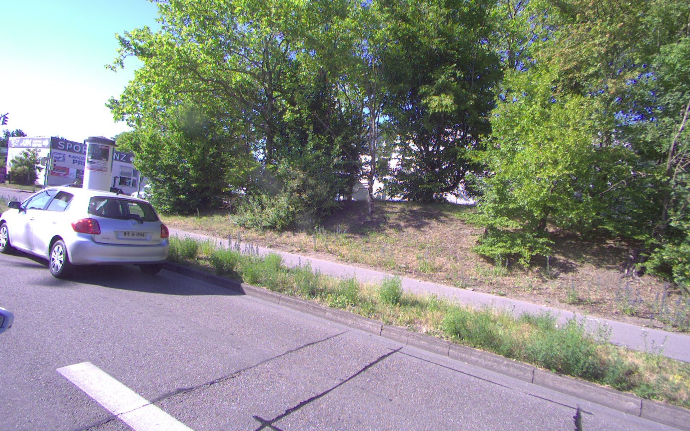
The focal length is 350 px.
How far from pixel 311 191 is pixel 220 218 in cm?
507

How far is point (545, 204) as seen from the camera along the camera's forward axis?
9962 millimetres

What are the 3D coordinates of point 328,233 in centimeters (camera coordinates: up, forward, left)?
(-29, 1324, 69)

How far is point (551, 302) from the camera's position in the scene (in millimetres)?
7884

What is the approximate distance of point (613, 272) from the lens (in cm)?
896

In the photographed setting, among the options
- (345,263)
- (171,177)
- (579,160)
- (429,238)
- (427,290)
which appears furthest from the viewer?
(171,177)

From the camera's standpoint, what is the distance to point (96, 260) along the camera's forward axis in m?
5.82

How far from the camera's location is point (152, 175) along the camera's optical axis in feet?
56.0

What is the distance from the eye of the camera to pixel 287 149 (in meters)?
17.2

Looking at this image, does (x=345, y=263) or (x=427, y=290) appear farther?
(x=345, y=263)

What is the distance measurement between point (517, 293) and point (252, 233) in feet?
31.3

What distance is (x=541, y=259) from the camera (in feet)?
32.8

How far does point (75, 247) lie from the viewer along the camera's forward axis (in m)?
5.68

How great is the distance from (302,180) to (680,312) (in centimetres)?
1137

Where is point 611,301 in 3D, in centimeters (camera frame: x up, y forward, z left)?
(-164, 790, -591)

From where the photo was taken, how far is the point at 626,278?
866 cm

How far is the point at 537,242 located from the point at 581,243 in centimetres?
205

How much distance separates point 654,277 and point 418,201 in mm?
9111

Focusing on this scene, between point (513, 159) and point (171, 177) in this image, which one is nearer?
point (513, 159)

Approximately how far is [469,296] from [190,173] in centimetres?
1317

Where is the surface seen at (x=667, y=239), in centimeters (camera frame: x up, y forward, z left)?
(-32, 848, -768)

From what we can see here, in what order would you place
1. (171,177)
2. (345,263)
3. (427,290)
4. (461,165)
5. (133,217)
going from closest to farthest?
1. (133,217)
2. (427,290)
3. (345,263)
4. (461,165)
5. (171,177)

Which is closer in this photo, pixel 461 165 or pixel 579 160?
pixel 579 160
